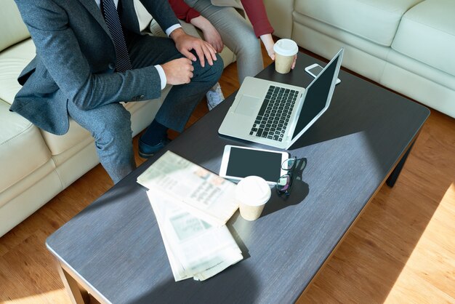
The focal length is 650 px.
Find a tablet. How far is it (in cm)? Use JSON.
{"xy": [252, 163], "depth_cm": 188.6}
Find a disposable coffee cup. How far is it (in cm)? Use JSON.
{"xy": [252, 196], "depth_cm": 168.8}
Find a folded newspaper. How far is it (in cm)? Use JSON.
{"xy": [191, 188], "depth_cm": 181.4}
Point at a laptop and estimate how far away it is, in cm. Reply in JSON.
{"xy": [279, 108], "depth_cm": 205.1}
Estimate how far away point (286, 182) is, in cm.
182.8
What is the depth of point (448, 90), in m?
2.599
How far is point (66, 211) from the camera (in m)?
2.273
